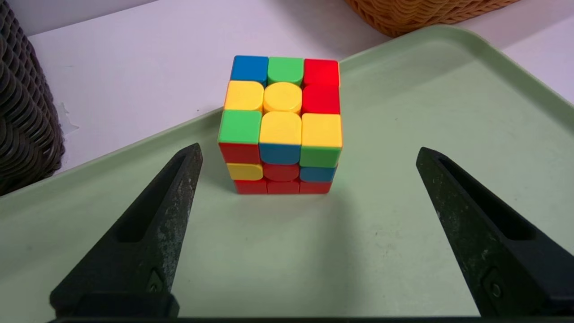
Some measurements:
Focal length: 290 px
1. Would the multicoloured puzzle cube go between two walls 2.5 cm apart? Return a boolean.
false
2. Find the distance between the green tray and the camera.
16.6 cm
